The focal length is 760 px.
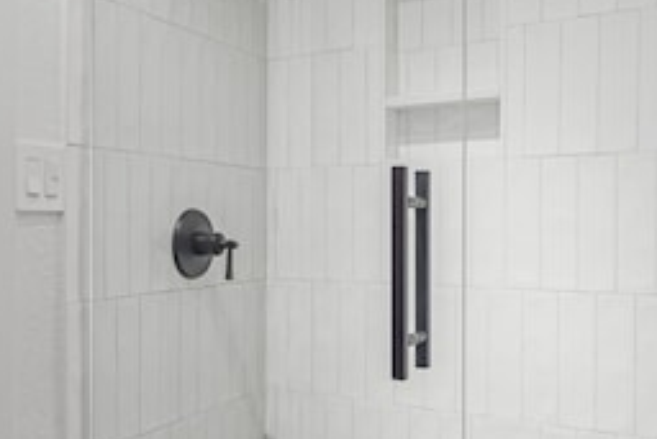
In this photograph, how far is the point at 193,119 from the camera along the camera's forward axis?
4.94 feet

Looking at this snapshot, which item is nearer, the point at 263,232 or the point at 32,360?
the point at 32,360

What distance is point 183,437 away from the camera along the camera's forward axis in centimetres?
150

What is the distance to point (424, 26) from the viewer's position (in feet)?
5.06

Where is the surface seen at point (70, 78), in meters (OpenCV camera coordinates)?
(-0.49, -0.27, 1.37)

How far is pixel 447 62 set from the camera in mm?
1544

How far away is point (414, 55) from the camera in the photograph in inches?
60.6

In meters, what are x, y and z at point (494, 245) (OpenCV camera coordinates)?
(0.32, 0.05, 1.61)

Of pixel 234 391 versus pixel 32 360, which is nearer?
pixel 32 360

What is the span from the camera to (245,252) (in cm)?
154

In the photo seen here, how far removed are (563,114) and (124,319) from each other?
97 cm

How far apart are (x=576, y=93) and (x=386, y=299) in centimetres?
56

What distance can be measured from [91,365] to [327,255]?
1.70 feet

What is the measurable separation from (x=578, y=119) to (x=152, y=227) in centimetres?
87

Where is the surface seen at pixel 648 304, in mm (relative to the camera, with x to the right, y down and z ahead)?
(600, 164, 1583)

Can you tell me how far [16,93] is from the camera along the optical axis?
1245mm

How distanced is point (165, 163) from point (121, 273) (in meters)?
0.24

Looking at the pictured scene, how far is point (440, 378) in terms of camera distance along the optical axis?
5.18 feet

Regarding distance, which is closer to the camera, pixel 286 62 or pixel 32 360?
pixel 32 360

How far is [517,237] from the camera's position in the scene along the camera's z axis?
1.62 meters

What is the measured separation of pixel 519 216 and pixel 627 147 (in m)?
0.24
